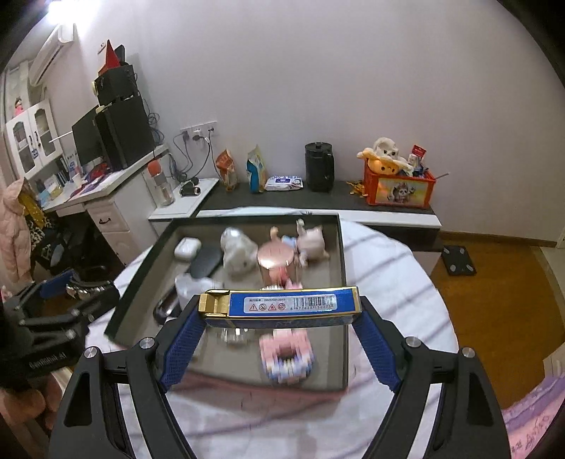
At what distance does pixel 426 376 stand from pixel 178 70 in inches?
53.28

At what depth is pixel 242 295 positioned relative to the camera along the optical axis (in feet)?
0.338

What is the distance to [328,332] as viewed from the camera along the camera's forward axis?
229 millimetres

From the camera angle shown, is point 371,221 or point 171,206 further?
point 171,206

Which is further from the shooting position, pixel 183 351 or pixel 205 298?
pixel 205 298

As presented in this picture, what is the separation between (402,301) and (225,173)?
105.9cm

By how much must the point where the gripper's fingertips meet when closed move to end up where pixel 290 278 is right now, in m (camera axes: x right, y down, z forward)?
(0.013, 0.007, 0.126)

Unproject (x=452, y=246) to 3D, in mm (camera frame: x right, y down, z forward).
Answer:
(1188, 34, 1135)

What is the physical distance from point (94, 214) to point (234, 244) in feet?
3.630

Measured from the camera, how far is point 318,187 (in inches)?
40.52

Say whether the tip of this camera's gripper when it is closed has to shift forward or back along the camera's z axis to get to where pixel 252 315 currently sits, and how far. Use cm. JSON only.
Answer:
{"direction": "back", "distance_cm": 3.2}

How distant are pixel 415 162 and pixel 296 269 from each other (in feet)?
3.213

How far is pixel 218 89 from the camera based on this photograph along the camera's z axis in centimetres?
88.0

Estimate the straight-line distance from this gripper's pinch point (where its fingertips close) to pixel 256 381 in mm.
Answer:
130

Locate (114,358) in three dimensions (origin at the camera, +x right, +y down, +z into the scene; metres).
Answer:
(-0.067, 0.048, 0.060)

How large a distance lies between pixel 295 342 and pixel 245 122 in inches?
42.67

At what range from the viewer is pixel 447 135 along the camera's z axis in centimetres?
78.1

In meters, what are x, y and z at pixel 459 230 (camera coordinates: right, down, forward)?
(1.268, -0.084, 1.135)

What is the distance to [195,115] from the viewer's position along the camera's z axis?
99.4cm

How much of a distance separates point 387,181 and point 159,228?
116.7 centimetres

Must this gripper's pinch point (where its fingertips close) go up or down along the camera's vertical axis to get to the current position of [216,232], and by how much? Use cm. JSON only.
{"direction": "up", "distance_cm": 5.2}

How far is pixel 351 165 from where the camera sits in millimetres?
1052

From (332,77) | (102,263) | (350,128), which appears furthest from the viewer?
(102,263)

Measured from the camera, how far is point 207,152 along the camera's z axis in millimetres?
1128

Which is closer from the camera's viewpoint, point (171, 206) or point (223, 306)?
point (223, 306)

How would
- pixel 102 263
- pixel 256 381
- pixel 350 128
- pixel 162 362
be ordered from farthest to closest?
pixel 102 263, pixel 350 128, pixel 256 381, pixel 162 362

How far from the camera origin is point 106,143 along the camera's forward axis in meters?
0.783
